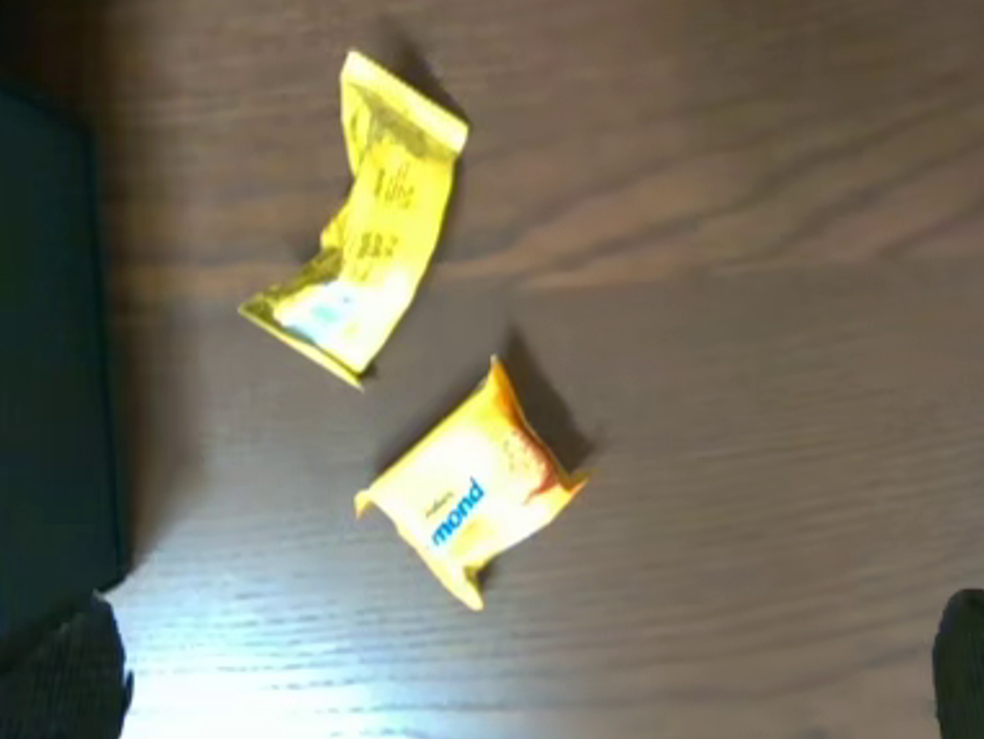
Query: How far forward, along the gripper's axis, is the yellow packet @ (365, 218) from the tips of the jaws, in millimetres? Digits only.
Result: 214
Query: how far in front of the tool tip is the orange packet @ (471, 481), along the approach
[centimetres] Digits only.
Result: 18.3
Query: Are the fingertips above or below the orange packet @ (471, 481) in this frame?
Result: below
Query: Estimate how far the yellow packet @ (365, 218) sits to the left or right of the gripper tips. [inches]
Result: left: 2.1
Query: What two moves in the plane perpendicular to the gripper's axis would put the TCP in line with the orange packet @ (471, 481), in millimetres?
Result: left: 17, down: 97
